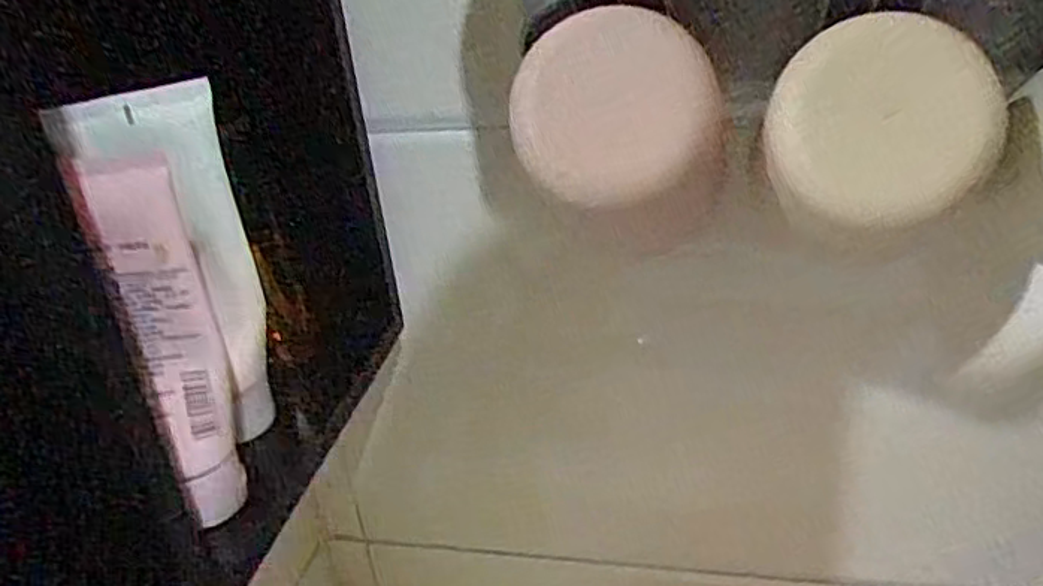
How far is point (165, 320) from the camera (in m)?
0.30
